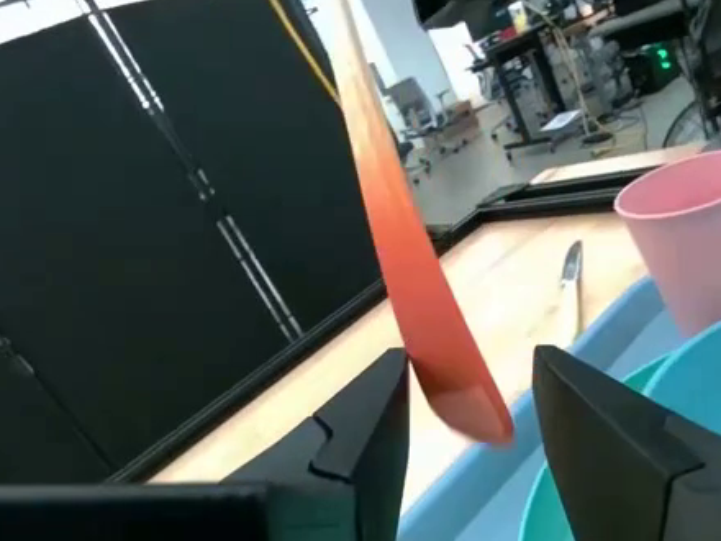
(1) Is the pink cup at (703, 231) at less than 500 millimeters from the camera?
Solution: Yes
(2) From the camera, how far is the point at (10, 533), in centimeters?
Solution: 3.9 centimeters
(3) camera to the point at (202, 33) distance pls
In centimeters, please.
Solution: 222.7 centimeters
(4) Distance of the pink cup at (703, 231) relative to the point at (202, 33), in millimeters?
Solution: 2335 millimeters
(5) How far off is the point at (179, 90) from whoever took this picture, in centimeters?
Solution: 218.9 centimeters
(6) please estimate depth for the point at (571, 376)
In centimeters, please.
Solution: 8.5 centimeters
